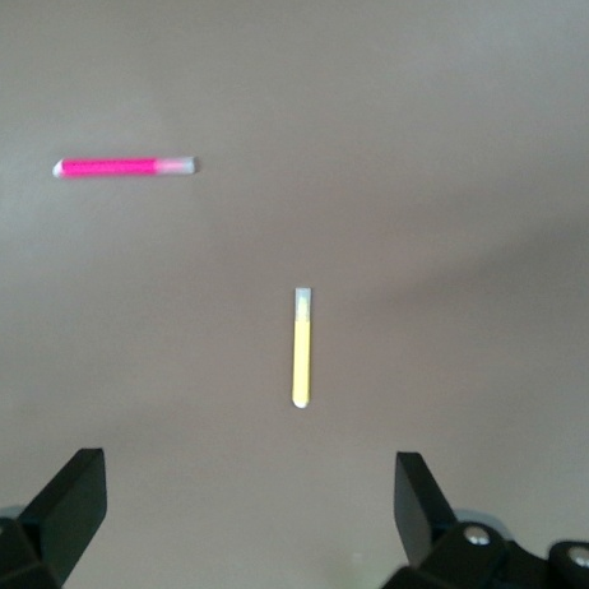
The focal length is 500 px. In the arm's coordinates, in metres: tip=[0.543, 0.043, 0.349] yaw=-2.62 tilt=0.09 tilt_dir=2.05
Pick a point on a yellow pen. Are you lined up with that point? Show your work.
Yellow pen: pixel (302, 292)
Going straight down, the gripper lands at: (275, 272)
Offset right in the picture ≈ 0.028 m
Offset up in the picture ≈ -0.021 m
Picture right, in the arm's axes = (cos(yaw), sin(yaw)) = (cos(-2.62), sin(-2.62)) = (-0.867, -0.498)
Picture up, in the arm's axes = (-sin(yaw), cos(yaw)) = (0.498, -0.867)
Move = offset right * picture right + offset up * picture up = 0.028 * (-0.867, -0.498) + (-0.021) * (0.498, -0.867) = (-0.035, 0.004) m
Target = tip + move = (0.543, 0.043) + (-0.035, 0.004) = (0.508, 0.047) m
Length of the move = sqrt((-0.035)^2 + 0.004^2) = 0.035 m
Lined up (within 0.02 m)? 0.035 >= 0.02, so no
